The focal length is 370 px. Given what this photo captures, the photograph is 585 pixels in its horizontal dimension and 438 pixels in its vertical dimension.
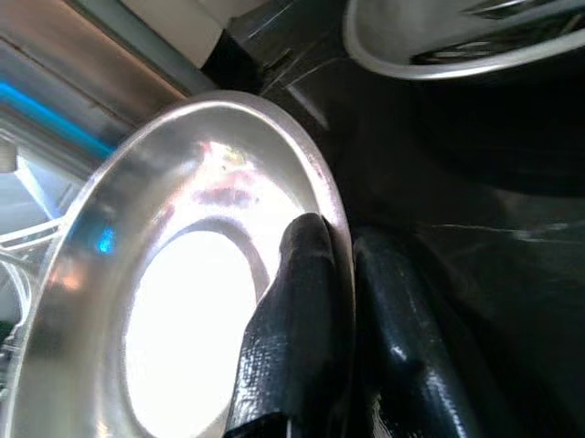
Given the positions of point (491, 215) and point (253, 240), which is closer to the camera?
point (491, 215)

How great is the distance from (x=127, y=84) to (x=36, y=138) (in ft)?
0.202

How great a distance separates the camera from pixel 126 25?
0.708ft

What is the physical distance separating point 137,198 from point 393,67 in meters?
0.152

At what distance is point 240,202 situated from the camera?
16.0 cm

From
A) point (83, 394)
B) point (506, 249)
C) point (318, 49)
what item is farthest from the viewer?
point (318, 49)

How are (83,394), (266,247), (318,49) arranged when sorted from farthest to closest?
(318,49) → (83,394) → (266,247)

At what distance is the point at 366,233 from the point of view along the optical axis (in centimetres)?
8.4

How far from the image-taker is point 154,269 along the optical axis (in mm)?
195

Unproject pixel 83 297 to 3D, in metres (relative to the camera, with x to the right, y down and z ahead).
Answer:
(-0.113, 0.045, 0.195)

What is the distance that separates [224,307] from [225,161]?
0.066 metres

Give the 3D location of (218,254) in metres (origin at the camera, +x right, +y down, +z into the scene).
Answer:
(-0.033, 0.018, 0.160)

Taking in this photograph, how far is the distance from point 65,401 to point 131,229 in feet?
0.291

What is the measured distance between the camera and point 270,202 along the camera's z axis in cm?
14.5

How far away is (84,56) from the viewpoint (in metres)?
0.210

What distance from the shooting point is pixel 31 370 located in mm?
171

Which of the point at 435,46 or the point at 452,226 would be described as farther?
the point at 435,46

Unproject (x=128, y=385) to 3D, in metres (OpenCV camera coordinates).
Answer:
(-0.078, 0.082, 0.171)

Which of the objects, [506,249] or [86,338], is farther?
[86,338]

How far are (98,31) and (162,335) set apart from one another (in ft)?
0.582

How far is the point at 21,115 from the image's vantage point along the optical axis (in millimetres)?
206

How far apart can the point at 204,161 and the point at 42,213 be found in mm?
333

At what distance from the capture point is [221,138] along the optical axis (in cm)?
16.3
